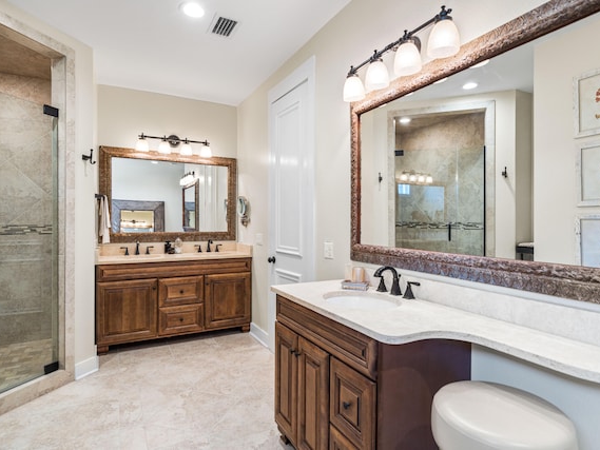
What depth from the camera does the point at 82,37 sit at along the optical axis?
2812 mm

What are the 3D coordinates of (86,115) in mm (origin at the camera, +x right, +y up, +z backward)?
(-1743, 898, -2918)

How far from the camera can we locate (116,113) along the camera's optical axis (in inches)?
150

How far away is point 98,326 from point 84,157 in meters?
1.56

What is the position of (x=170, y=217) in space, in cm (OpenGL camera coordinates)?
(-149, 8, -407)

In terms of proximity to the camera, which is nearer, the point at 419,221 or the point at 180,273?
the point at 419,221

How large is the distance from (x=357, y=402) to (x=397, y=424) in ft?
0.51

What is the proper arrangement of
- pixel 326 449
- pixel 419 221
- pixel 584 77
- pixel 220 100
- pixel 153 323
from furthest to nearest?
1. pixel 220 100
2. pixel 153 323
3. pixel 419 221
4. pixel 326 449
5. pixel 584 77

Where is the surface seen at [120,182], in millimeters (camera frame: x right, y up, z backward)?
(-1937, 456, -3843)

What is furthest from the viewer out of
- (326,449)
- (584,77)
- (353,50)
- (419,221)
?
(353,50)

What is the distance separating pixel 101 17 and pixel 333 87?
5.68 feet

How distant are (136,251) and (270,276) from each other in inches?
61.1

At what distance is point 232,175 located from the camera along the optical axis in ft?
14.3

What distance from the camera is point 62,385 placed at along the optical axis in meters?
2.74

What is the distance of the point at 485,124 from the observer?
59.1 inches

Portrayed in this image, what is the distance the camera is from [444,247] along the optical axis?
5.38 ft

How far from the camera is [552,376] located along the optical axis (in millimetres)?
1208

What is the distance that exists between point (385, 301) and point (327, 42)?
1.90 meters

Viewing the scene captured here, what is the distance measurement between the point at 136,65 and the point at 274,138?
4.74 feet

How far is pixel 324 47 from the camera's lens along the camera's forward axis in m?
2.59

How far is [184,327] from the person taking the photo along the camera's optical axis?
3630mm

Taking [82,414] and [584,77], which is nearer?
[584,77]

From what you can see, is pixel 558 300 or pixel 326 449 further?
pixel 326 449
